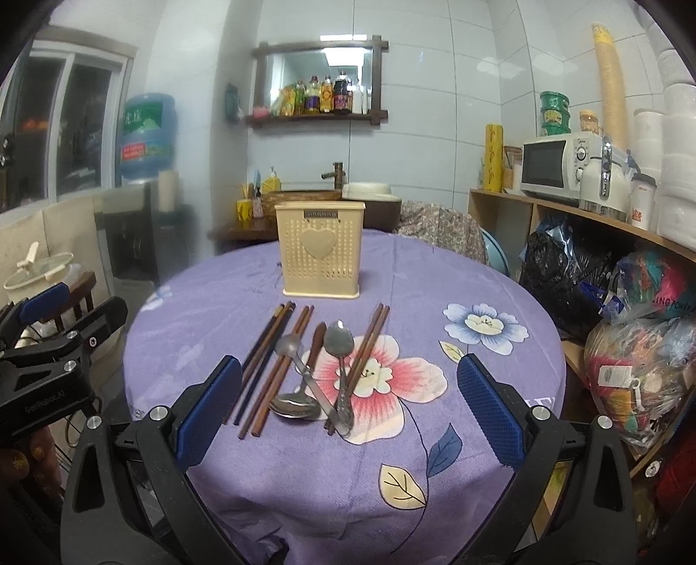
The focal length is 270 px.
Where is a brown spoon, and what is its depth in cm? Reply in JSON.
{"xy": [315, 347], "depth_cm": 31.1}
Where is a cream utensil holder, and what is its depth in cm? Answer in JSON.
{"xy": [320, 254], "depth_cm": 42.4}
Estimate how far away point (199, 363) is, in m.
0.27
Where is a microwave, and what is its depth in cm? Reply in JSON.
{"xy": [556, 167], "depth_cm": 69.4}
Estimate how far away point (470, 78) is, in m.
1.10
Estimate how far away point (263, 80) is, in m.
1.16
